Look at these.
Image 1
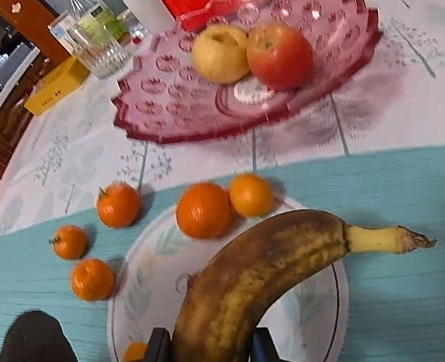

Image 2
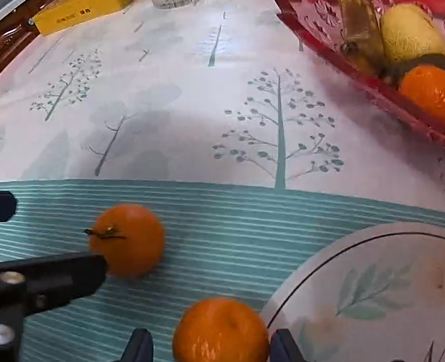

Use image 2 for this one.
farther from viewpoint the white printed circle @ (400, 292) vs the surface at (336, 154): The surface at (336, 154).
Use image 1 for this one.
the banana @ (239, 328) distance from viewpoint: 10.0 cm.
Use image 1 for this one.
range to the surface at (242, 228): 24.2 cm.
